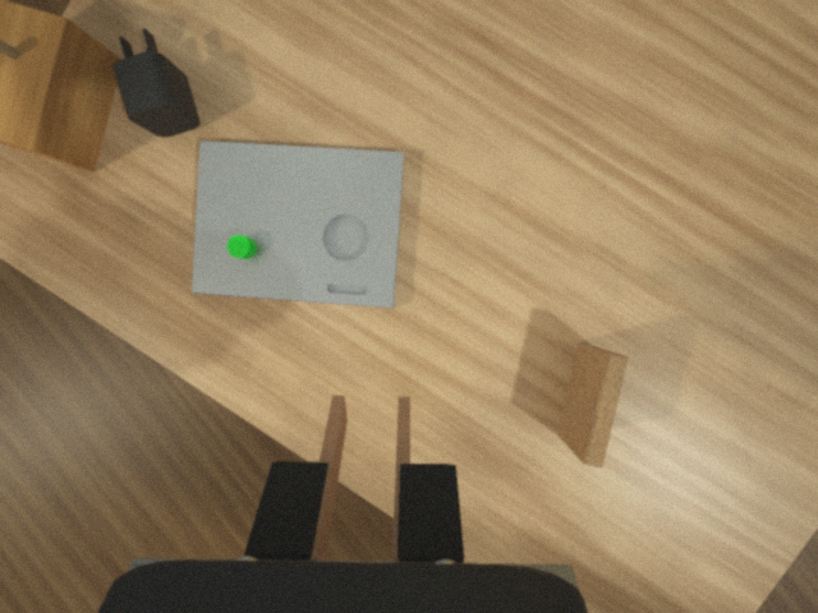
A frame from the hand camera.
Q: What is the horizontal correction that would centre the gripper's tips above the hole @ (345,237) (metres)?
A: 0.068
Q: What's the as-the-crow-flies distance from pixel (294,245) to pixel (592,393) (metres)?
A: 0.164
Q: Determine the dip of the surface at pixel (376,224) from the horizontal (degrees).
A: 0
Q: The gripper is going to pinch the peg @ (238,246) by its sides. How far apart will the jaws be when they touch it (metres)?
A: 0.012
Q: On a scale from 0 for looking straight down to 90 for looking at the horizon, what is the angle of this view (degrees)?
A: 3
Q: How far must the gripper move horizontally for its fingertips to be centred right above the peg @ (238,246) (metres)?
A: 0.099
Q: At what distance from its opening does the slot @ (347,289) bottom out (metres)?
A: 0.004
